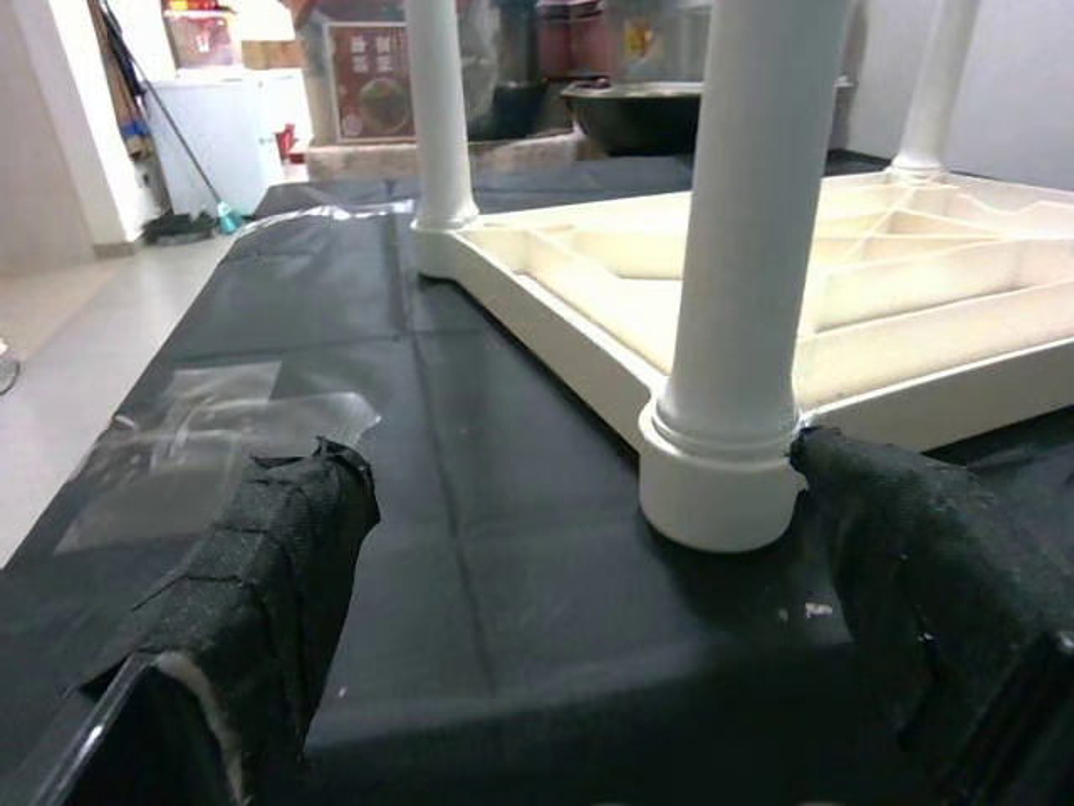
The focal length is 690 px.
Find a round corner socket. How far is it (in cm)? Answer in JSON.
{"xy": [725, 504], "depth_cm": 22.0}
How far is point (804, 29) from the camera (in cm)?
16.8
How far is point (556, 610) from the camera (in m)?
0.212
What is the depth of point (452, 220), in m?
0.492
